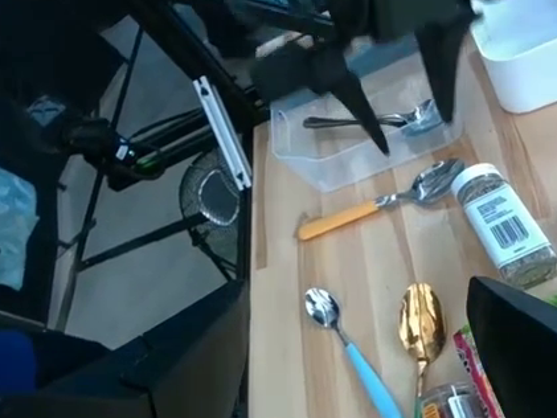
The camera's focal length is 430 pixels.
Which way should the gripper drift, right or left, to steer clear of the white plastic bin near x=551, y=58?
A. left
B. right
A
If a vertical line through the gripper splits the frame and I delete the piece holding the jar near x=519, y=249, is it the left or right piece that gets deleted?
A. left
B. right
B
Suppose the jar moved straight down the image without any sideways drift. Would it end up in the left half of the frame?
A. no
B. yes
A
